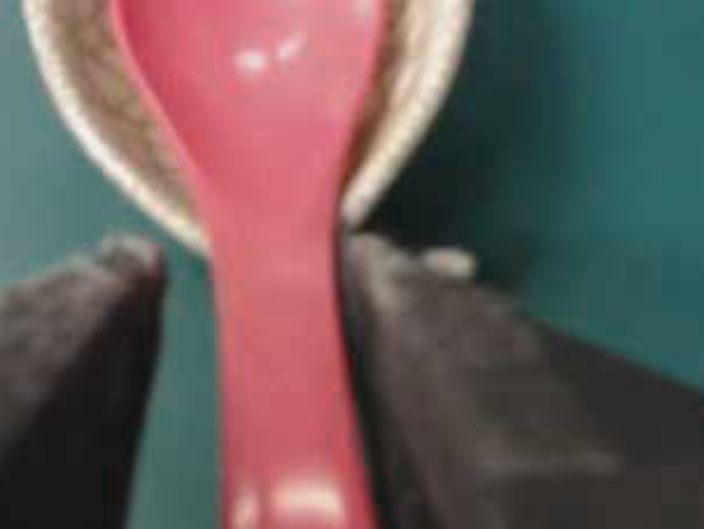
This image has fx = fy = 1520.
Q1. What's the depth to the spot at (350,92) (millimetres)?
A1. Somewhere near 197 millimetres.

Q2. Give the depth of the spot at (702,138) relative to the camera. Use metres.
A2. Somewhere near 0.222 metres.

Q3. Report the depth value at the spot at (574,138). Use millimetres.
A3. It's about 223 millimetres away.

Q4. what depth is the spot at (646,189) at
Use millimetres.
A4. Approximately 217 millimetres.

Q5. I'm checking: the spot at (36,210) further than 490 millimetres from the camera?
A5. No

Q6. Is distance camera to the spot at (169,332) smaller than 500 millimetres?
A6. Yes

